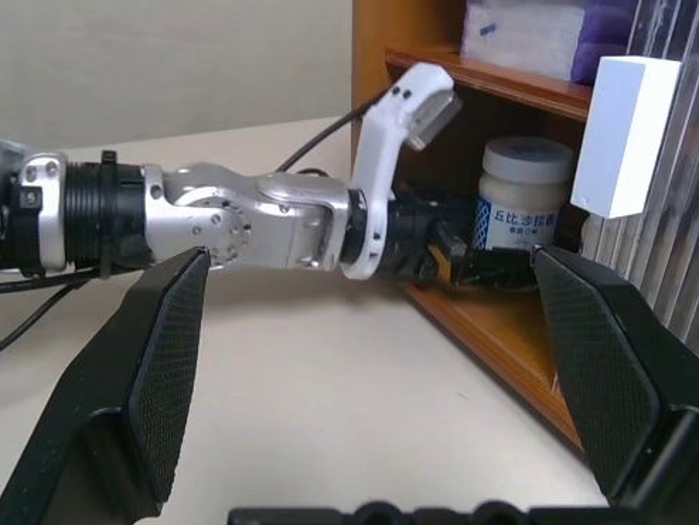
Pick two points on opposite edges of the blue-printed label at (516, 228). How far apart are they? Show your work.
True size ≈ 4.2 cm
Edges: (476, 222), (553, 235)
Size in the image = √((553 - 476)² + (235 - 222)²) = 78 px
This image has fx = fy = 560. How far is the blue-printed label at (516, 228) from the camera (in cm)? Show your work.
Distance = focal length · true size / size in the image = 560 · 4.2 / 78 = 30.2 cm
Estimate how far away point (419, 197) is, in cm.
32.4
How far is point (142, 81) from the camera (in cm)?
89.2
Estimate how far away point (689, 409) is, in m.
0.066
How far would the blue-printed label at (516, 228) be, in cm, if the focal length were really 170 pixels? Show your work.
Distance = focal length · true size / size in the image = 170 · 4.2 / 78 = 9.2 cm
